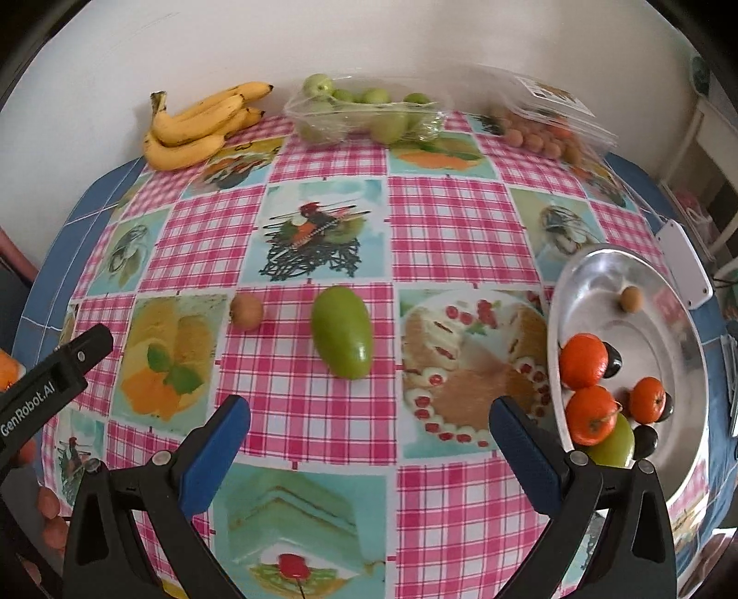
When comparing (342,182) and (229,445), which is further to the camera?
(342,182)

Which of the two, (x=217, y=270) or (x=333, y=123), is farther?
(x=333, y=123)

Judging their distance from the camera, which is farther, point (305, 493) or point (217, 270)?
point (217, 270)

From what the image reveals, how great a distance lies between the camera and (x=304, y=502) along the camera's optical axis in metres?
0.14

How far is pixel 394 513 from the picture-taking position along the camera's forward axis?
0.13 m

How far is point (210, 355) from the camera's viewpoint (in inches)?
7.08

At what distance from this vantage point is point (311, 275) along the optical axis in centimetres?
20.4

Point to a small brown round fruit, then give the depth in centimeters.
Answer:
(246,311), 17.0 centimeters

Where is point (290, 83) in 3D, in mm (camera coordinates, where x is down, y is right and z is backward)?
(-340, -112, -295)

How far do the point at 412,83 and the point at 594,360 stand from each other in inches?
15.86

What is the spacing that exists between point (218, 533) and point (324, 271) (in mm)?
203

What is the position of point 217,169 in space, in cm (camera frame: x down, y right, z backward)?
(-18.3, -18.7, -28.1)

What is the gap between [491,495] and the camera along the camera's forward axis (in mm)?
134

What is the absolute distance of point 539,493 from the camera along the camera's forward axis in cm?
6.1

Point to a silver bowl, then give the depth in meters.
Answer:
[599,272], 0.180 meters

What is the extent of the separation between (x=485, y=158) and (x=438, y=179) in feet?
0.26

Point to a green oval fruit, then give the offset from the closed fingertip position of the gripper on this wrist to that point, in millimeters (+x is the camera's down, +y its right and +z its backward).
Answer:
(341, 331), offset (-28, -15, -23)

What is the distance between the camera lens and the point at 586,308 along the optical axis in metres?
0.18

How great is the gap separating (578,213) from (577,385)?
20.4 centimetres

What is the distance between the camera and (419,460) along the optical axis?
147mm
